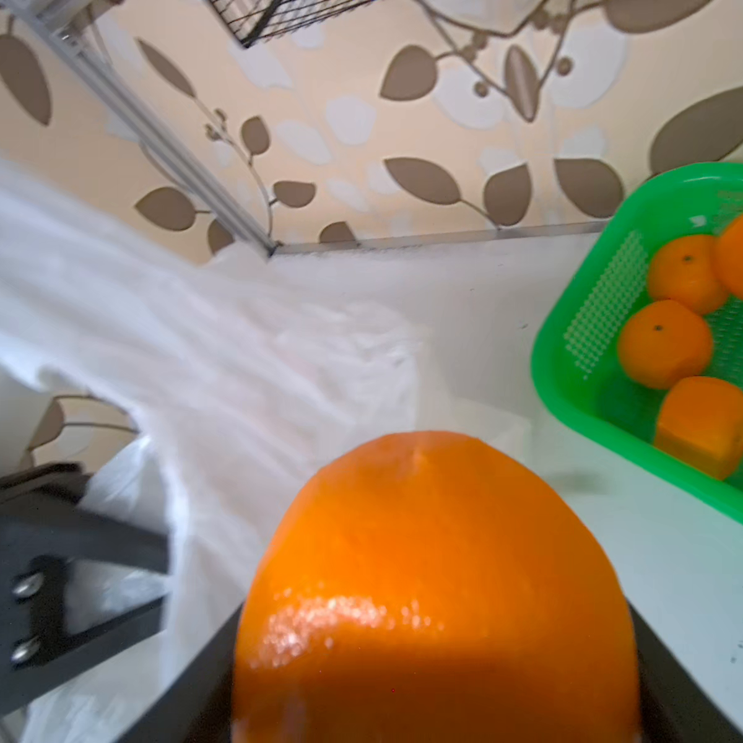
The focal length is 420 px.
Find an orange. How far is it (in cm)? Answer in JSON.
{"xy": [438, 615], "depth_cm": 6.0}
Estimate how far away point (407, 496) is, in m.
0.069
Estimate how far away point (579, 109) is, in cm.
43.4
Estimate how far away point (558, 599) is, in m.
0.063
